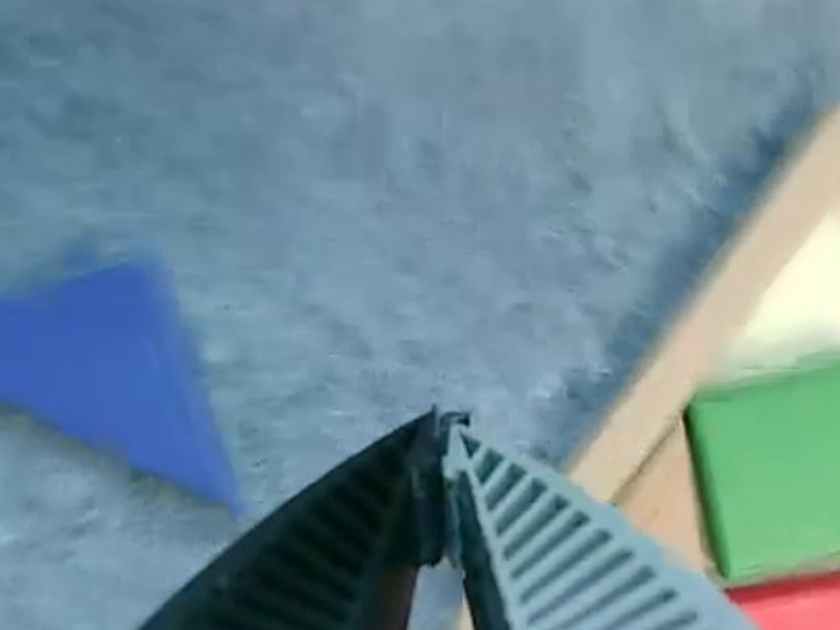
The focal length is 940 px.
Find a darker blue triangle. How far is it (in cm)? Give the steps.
Location: (80, 366)
Edge pixels: (63, 433), (143, 258)
Size in pixels = sqrt((143 - 63)**2 + (433 - 258)**2) = 192 px
True size ~ 3.4 cm
Distance = focal length * true size / size in pixels = 940 * 3.4 / 192 = 16.6 cm
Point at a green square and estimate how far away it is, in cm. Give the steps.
Location: (791, 459)
Edge pixels: (776, 371), (807, 569)
Size in pixels = sqrt((807 - 776)**2 + (569 - 371)**2) = 200 px
True size ~ 3.8 cm
Distance = focal length * true size / size in pixels = 940 * 3.8 / 200 = 17.9 cm
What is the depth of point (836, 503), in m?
0.177
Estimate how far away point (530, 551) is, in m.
0.101
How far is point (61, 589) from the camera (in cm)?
18.0
